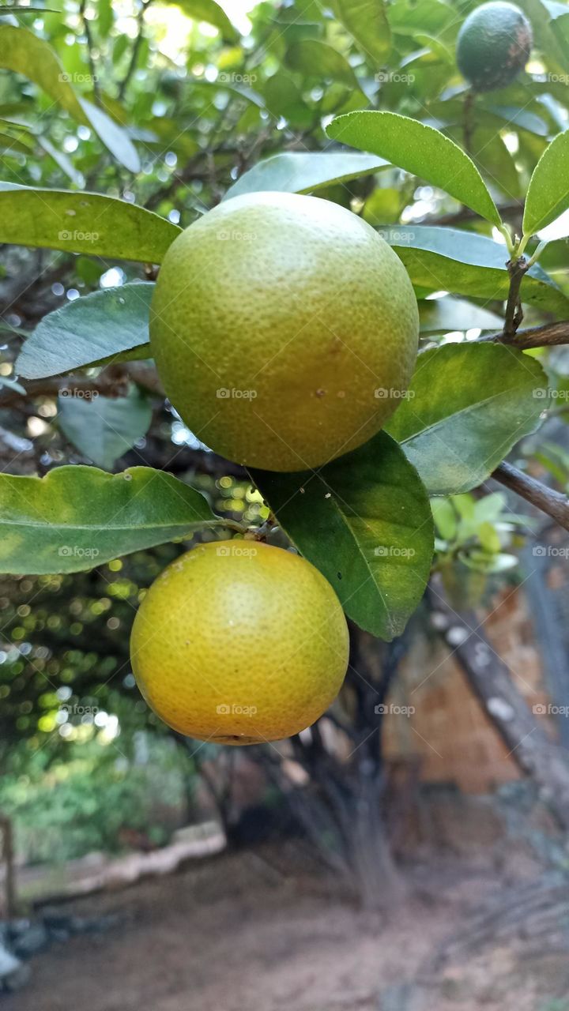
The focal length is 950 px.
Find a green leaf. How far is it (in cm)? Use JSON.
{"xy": [360, 531], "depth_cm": 22.2}
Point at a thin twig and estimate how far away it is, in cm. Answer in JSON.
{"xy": [514, 295], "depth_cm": 23.2}
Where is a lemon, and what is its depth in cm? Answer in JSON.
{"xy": [284, 329], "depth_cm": 18.7}
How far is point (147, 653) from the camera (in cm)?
21.8
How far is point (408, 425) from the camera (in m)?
0.254
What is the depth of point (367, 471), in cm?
22.1
